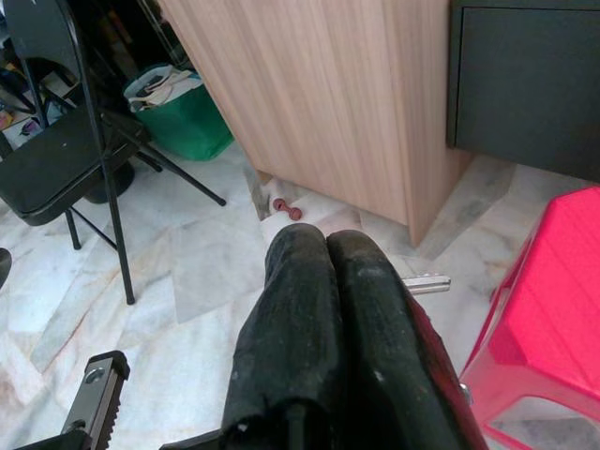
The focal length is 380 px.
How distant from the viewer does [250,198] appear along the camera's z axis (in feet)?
4.038

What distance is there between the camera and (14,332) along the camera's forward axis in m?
1.236

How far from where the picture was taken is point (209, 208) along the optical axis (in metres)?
1.264

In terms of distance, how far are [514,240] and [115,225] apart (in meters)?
1.024

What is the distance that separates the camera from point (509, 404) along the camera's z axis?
473mm

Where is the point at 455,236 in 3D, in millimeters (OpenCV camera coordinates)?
(390, 37, 948)

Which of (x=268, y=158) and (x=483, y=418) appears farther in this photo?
(x=268, y=158)

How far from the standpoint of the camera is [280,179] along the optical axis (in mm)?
1240

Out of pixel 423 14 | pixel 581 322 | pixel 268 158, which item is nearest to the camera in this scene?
pixel 581 322

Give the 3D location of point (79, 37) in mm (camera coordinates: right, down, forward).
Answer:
(-471, -390, 783)

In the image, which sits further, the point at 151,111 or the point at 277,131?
the point at 151,111

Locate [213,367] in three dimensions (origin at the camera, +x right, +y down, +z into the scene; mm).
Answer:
(-220, 363, 927)

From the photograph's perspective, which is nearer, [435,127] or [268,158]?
[435,127]

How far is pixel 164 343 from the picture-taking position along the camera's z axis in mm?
1014

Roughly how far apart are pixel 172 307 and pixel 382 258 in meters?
1.100

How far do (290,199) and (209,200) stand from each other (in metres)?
0.303

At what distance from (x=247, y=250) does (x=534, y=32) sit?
0.835 meters

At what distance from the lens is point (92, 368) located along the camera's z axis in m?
0.167

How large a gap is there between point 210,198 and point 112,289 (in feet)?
1.408

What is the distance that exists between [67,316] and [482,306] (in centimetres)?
121.9

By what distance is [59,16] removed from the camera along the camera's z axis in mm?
765

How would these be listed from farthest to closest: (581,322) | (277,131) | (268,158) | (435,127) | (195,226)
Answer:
1. (195,226)
2. (268,158)
3. (277,131)
4. (435,127)
5. (581,322)

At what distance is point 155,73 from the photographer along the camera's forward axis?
1485mm
